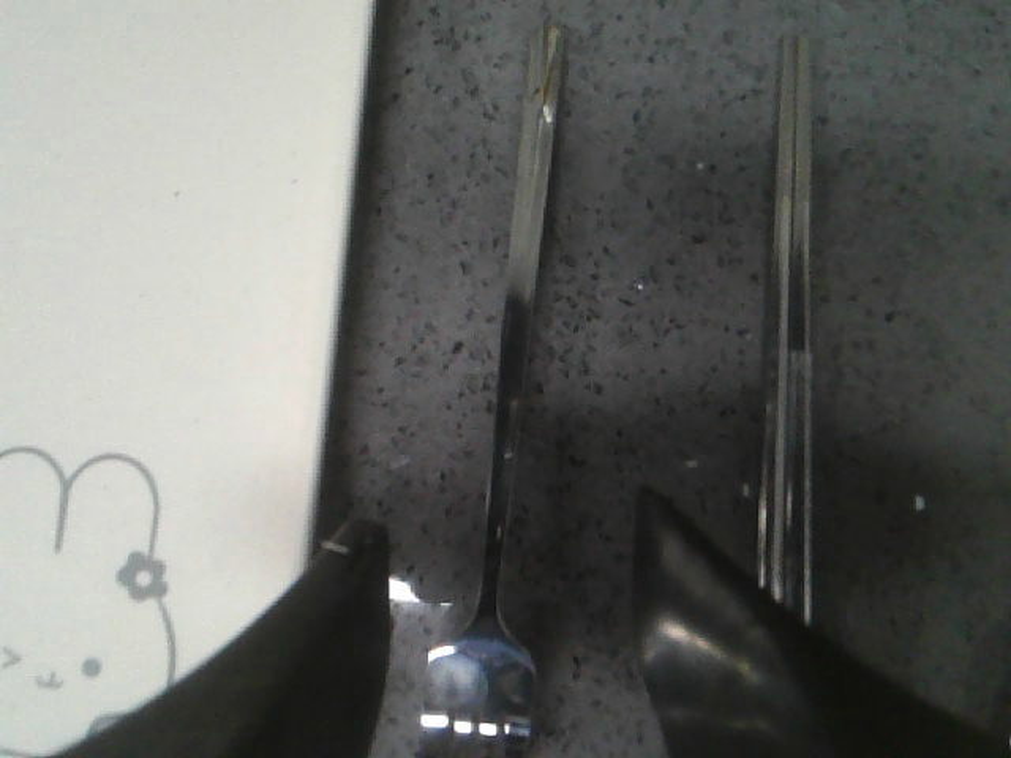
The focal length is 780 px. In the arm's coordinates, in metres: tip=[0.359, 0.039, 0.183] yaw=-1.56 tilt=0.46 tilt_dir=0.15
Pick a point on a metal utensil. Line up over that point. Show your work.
Metal utensil: pixel (479, 687)
Spot straight below the gripper: (539, 524)
Error right in the image ~ -0.013 m
Error up in the image ~ -0.035 m
Image right, in the arm's axes = (cos(yaw), sin(yaw)) = (cos(-1.56), sin(-1.56)) = (0.011, -1.000)
Image up, in the arm's axes = (-sin(yaw), cos(yaw)) = (1.000, 0.011)
Move = error right * image right + error up * image up = -0.013 * (0.011, -1.000) + (-0.035) * (1.000, 0.011) = (-0.035, 0.013) m
Target = tip + move = (0.359, 0.039) + (-0.035, 0.013) = (0.324, 0.052) m
Distance to move = sqrt((-0.035)**2 + 0.013**2) = 0.037 m
Lined up before moving (within 0.02 m)? 0.037 >= 0.02, so no
